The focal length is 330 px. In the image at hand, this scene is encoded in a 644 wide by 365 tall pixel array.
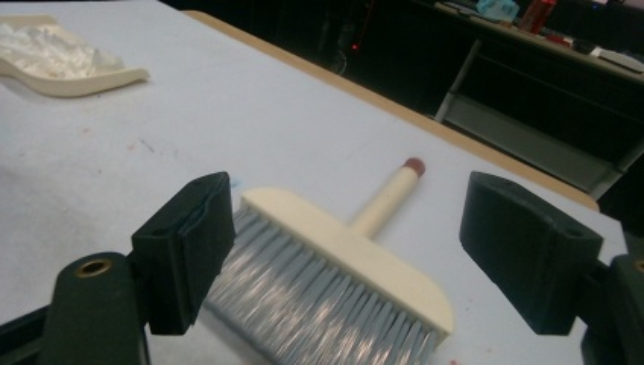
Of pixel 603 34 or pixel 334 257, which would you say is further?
pixel 603 34

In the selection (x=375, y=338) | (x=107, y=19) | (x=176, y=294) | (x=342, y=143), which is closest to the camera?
(x=176, y=294)

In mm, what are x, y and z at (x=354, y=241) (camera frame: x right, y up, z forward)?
(23, -40, 227)

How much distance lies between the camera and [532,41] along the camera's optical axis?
991mm

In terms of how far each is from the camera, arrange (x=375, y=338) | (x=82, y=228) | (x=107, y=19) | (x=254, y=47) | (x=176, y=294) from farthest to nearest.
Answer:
(x=254, y=47) → (x=107, y=19) → (x=82, y=228) → (x=375, y=338) → (x=176, y=294)

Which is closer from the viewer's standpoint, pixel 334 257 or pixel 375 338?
pixel 375 338

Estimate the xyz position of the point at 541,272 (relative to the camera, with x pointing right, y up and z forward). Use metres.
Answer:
(0.048, -0.020, 0.072)

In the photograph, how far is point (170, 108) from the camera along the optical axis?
340 millimetres

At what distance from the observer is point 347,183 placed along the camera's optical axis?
1.037 feet

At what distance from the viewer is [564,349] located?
23.0cm

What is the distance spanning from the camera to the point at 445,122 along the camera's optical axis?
1708 millimetres

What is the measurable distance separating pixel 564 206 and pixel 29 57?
0.587 metres

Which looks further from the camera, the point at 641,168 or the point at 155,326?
the point at 641,168

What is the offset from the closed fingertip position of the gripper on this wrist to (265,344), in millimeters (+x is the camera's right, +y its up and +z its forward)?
(-38, -78, 59)

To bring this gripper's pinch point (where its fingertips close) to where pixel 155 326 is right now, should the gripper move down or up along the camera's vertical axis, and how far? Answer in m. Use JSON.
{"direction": "down", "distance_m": 0.024}

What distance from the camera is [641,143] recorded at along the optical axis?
1.327 m

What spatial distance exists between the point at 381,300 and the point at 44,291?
18.7cm

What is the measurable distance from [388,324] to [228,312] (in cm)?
9.1

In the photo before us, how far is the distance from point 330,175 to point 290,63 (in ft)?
1.095

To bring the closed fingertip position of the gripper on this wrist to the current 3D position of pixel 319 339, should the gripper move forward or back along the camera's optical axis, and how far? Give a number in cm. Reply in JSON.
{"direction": "forward", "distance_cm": 6.6}

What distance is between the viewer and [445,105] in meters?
1.632

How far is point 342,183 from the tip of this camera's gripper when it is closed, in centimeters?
20.2

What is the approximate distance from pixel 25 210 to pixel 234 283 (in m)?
0.144

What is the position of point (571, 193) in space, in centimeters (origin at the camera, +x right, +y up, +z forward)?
(34.4, -1.6, 45.0)

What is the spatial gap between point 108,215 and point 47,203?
0.038 metres

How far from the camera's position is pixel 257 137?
0.339 metres

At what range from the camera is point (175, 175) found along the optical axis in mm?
266
